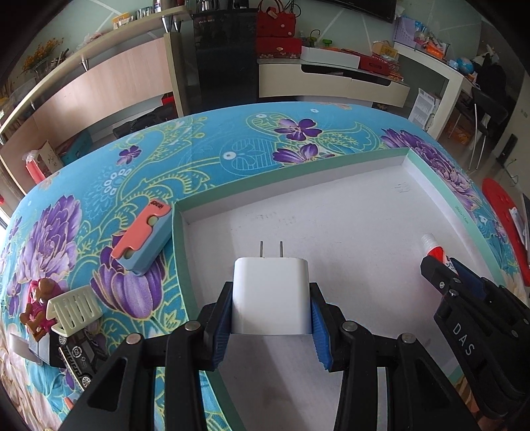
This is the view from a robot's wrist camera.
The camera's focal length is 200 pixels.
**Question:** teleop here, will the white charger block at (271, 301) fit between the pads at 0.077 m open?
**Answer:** yep

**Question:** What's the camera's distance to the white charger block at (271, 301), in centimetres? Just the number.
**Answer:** 9.5

